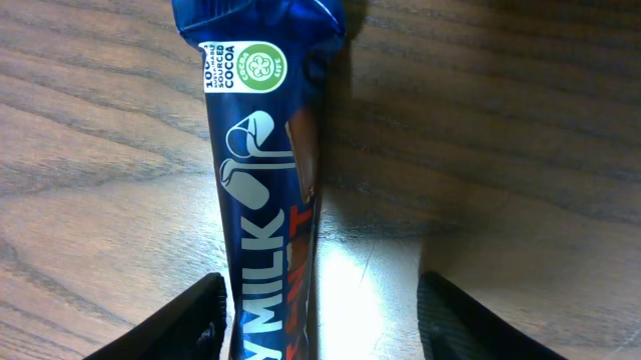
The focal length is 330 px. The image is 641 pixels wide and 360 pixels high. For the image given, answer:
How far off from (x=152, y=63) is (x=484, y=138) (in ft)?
0.311

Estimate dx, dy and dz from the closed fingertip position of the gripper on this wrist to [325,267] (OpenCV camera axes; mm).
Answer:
(3, -7, 9)

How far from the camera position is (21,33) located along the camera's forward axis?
0.324 ft

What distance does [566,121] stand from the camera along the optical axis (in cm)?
8.0

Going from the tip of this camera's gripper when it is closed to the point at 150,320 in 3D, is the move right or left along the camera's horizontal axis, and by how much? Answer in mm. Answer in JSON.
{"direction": "left", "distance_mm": 35}

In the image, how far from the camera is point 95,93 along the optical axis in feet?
0.328

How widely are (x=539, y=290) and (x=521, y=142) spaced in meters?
0.045

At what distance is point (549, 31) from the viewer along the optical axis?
75 millimetres

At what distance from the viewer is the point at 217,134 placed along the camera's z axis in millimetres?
69

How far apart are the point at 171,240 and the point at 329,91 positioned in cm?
7.3

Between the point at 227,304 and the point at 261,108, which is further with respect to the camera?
the point at 227,304

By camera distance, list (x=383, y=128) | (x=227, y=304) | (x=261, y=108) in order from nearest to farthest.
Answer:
(x=261, y=108), (x=383, y=128), (x=227, y=304)

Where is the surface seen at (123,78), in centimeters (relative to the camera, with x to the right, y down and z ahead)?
(-5.8, -3.0, 9.7)

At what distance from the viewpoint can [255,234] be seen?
71 millimetres

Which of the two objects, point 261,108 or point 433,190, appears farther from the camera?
point 433,190

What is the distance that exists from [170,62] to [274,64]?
0.150 feet

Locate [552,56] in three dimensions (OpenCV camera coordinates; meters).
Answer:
(0.056, -0.029, 0.077)

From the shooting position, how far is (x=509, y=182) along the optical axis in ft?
0.283

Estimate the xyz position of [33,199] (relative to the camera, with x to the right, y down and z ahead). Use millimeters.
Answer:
(-103, 8, 116)

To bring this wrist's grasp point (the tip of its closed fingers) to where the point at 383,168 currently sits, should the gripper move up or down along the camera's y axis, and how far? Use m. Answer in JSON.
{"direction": "up", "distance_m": 0.038}

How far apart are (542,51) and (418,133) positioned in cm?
3.4

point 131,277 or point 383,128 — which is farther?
point 131,277

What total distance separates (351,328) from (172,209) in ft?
0.234

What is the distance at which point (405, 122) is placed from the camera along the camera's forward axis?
87 mm

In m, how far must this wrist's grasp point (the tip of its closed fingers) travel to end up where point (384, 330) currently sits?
0.029

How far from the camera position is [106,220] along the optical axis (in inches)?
4.45

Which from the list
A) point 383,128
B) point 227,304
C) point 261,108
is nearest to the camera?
point 261,108
